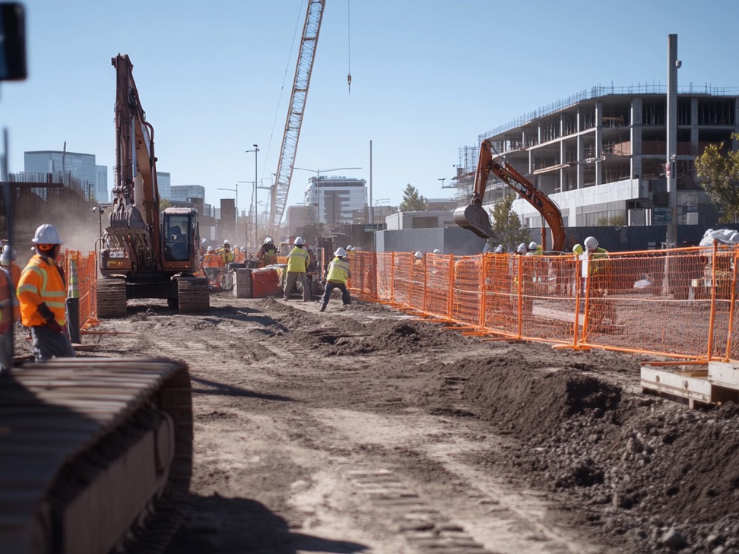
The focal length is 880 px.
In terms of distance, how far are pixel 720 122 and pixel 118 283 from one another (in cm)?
6839

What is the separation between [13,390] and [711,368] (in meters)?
6.29

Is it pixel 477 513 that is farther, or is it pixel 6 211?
pixel 477 513

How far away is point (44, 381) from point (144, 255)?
18.2 m

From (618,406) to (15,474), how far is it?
23.1ft

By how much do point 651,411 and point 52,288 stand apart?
5766mm

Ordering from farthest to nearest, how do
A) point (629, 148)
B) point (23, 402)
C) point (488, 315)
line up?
point (629, 148)
point (488, 315)
point (23, 402)

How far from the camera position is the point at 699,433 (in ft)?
24.5

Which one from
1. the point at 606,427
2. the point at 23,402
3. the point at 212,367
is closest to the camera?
the point at 23,402

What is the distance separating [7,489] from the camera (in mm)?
2943

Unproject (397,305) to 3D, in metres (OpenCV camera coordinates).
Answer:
(0.77, 0.81, 24.75)

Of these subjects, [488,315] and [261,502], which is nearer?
[261,502]

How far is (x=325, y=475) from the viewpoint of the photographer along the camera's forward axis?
285 inches

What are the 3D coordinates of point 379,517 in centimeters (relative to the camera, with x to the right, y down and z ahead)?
(7, 166, 610)

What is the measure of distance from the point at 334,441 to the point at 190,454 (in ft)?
7.74

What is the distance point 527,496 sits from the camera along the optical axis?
273 inches

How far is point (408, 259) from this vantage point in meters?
24.6

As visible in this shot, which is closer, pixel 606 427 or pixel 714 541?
pixel 714 541

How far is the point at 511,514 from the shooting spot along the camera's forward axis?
21.1ft

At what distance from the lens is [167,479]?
597 centimetres

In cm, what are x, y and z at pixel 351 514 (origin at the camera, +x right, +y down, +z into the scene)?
(-13, 166, 617)

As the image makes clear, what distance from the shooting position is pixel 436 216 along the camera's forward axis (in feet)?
241

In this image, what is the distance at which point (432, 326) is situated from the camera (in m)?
17.8
